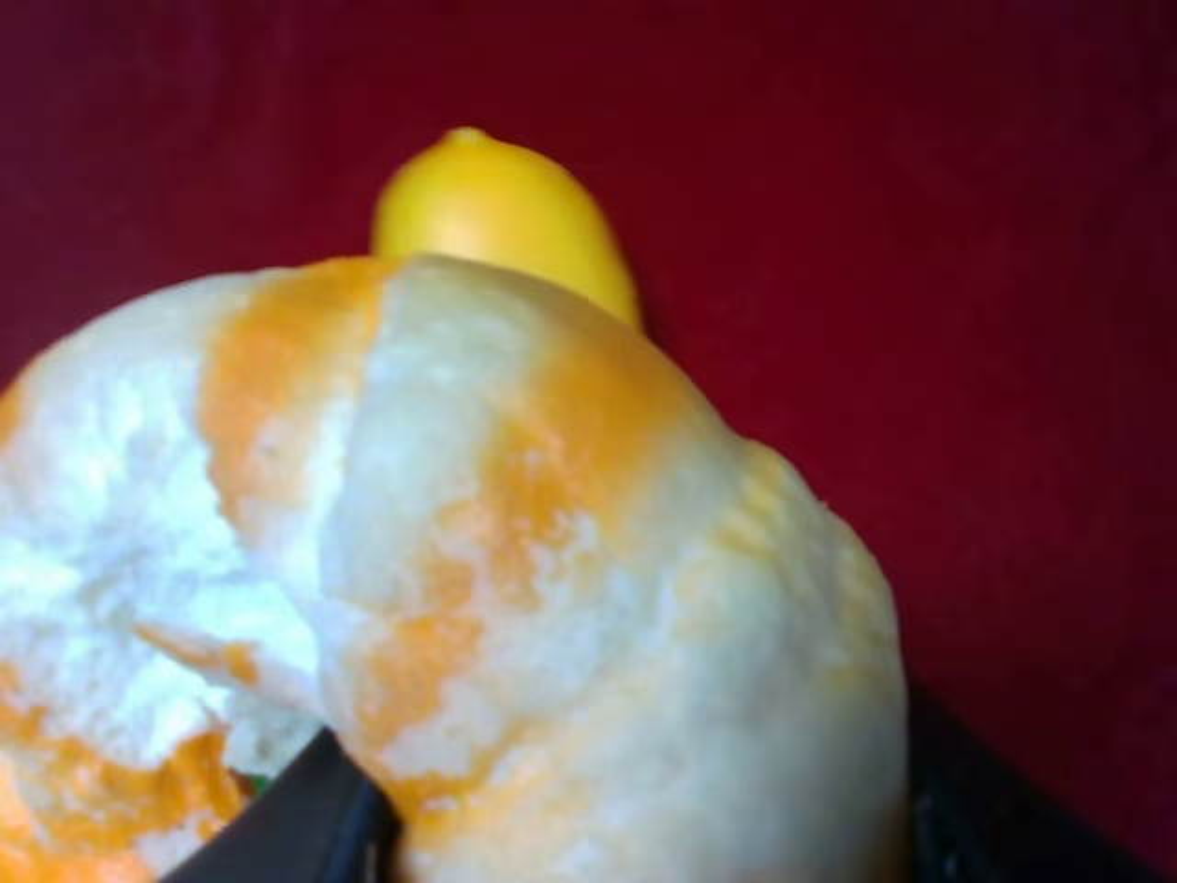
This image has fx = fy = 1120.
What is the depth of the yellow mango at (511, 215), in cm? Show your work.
Actual span ≈ 5.2 cm
Edge pixels: (391, 181), (619, 247)
Span in the image = √((619 - 391)² + (247 - 181)²) = 237 px
Depth = focal length × actual span / span in the image = 1120 × 5.2 / 237 = 24.6 cm
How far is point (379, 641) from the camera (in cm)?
8.1
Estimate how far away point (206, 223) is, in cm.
27.4
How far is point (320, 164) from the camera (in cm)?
27.3
